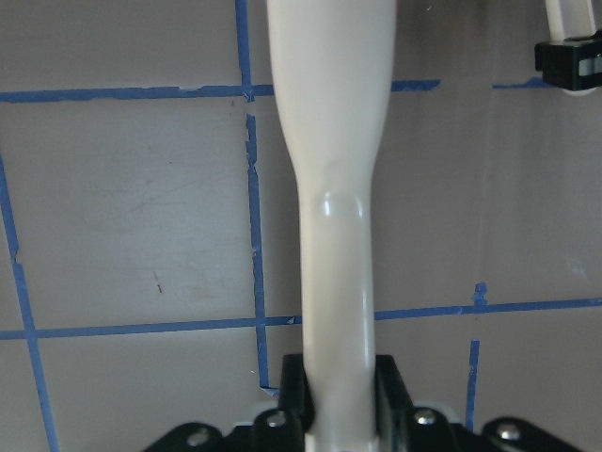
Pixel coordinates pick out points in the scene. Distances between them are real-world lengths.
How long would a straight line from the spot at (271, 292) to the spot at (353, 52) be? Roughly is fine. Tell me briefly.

I get 352 millimeters.

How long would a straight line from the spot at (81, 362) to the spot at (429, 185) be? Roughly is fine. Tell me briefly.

I get 406 millimeters.

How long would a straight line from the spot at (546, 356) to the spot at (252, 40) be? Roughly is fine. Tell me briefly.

I get 462 millimeters.

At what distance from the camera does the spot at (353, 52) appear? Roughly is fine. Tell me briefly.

136 millimeters from the camera.

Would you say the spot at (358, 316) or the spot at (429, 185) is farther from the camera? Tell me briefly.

The spot at (429, 185) sits farther back.

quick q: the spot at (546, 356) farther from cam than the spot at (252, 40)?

Yes

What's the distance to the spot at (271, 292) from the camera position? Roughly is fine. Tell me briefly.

Estimated at 462 millimeters.

